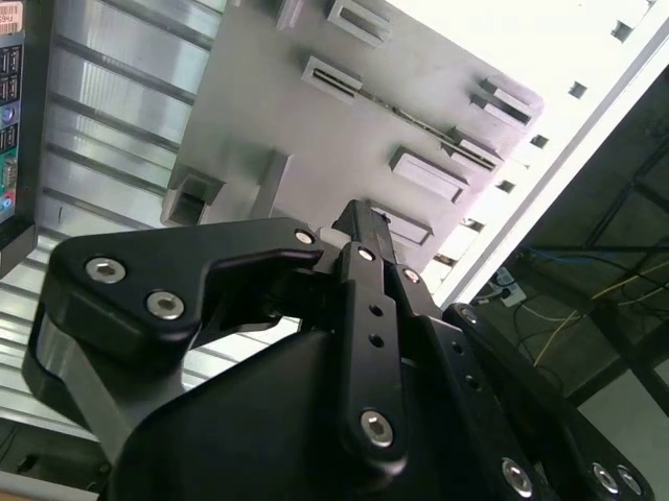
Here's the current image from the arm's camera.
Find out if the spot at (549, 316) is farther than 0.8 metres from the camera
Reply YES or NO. YES.
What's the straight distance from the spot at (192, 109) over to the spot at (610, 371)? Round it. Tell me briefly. I get 1.8 metres.
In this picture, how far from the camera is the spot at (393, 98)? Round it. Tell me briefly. The spot at (393, 98) sits about 0.3 metres away.
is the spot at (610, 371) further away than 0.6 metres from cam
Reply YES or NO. YES.
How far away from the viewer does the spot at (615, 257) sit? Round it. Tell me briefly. Somewhere near 1.3 metres.
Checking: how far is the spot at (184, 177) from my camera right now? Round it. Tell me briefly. Estimated at 0.3 metres.
